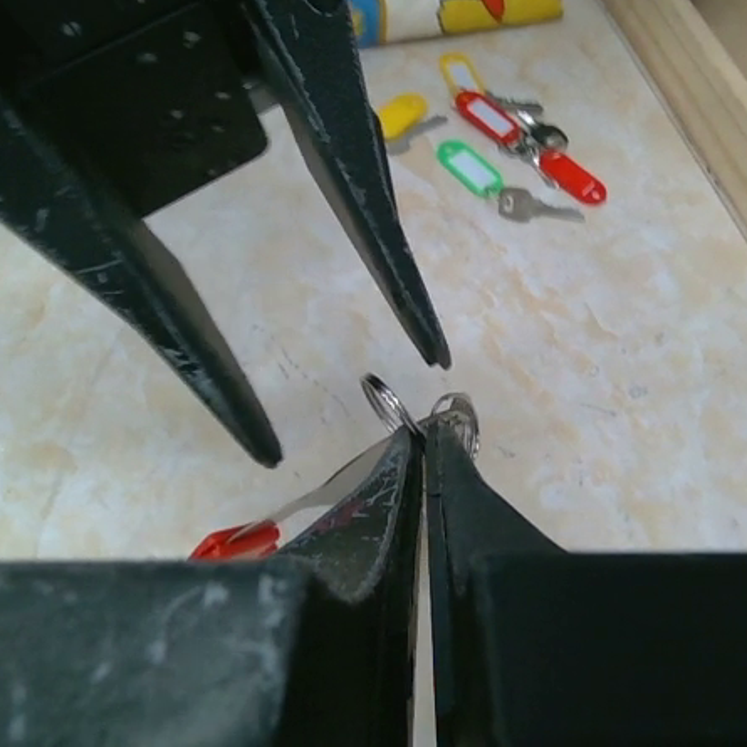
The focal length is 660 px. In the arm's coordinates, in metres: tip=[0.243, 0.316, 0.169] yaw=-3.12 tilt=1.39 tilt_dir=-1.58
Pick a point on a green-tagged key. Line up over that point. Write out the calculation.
Green-tagged key: at (474, 172)
Where the gripper would land: (372, 574)
Error right in the image ≈ 0.048 m
Error up in the image ≈ 0.235 m
Image right, in the arm's axes = (cos(yaw), sin(yaw)) = (cos(-3.12), sin(-3.12)) = (-1.000, -0.022)
Image up, in the arm's axes = (-sin(yaw), cos(yaw)) = (0.022, -1.000)
Move = error right * image right + error up * image up = 0.048 * (-1.000, -0.022) + 0.235 * (0.022, -1.000) = (-0.043, -0.236) m
Goal = tip + move = (0.243, 0.316) + (-0.043, -0.236) = (0.200, 0.080) m
Distance to move = sqrt((-0.043)^2 + (-0.236)^2) = 0.240 m
Lined up to begin with (within 0.02 m)? 0.240 >= 0.02, so no
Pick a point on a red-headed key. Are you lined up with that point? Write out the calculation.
Red-headed key: at (568, 175)
Where the gripper would land: (372, 574)
Error right in the image ≈ 0.106 m
Error up in the image ≈ 0.239 m
Image right, in the arm's axes = (cos(yaw), sin(yaw)) = (cos(-3.12), sin(-3.12)) = (-1.000, -0.022)
Image up, in the arm's axes = (-sin(yaw), cos(yaw)) = (0.022, -1.000)
Move = error right * image right + error up * image up = 0.106 * (-1.000, -0.022) + 0.239 * (0.022, -1.000) = (-0.101, -0.241) m
Goal = tip + move = (0.243, 0.316) + (-0.101, -0.241) = (0.142, 0.075) m
Distance to move = sqrt((-0.101)^2 + (-0.241)^2) = 0.261 m
Lined up (within 0.02 m)? 0.261 >= 0.02, so no
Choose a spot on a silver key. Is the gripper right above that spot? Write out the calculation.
Silver key: at (519, 205)
Where the gripper would land: (372, 574)
Error right in the image ≈ 0.075 m
Error up in the image ≈ 0.213 m
Image right, in the arm's axes = (cos(yaw), sin(yaw)) = (cos(-3.12), sin(-3.12)) = (-1.000, -0.022)
Image up, in the arm's axes = (-sin(yaw), cos(yaw)) = (0.022, -1.000)
Move = error right * image right + error up * image up = 0.075 * (-1.000, -0.022) + 0.213 * (0.022, -1.000) = (-0.070, -0.215) m
Goal = tip + move = (0.243, 0.316) + (-0.070, -0.215) = (0.173, 0.101) m
Distance to move = sqrt((-0.070)^2 + (-0.215)^2) = 0.226 m
Lined up (within 0.02 m)? 0.226 >= 0.02, so no
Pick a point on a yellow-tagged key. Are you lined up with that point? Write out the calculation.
Yellow-tagged key: at (403, 109)
Where the gripper would land: (372, 574)
Error right in the image ≈ 0.003 m
Error up in the image ≈ 0.279 m
Image right, in the arm's axes = (cos(yaw), sin(yaw)) = (cos(-3.12), sin(-3.12)) = (-1.000, -0.022)
Image up, in the arm's axes = (-sin(yaw), cos(yaw)) = (0.022, -1.000)
Move = error right * image right + error up * image up = 0.003 * (-1.000, -0.022) + 0.279 * (0.022, -1.000) = (0.003, -0.279) m
Goal = tip + move = (0.243, 0.316) + (0.003, -0.279) = (0.246, 0.037) m
Distance to move = sqrt(0.003^2 + (-0.279)^2) = 0.279 m
Lined up (within 0.02 m)? 0.279 >= 0.02, so no
